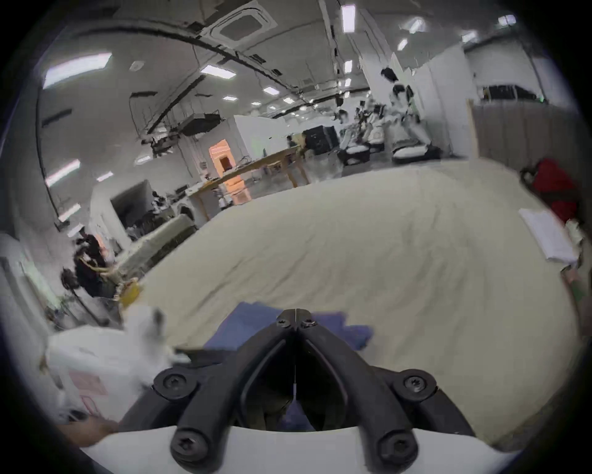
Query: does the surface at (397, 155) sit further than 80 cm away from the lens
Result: yes
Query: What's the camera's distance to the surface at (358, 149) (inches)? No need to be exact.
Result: 127 in
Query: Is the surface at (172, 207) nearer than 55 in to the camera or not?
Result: no
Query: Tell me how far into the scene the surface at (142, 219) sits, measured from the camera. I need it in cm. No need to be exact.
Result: 520 cm
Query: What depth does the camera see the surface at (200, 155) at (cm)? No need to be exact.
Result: 688 cm
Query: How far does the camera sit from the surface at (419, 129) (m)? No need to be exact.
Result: 1.68 m
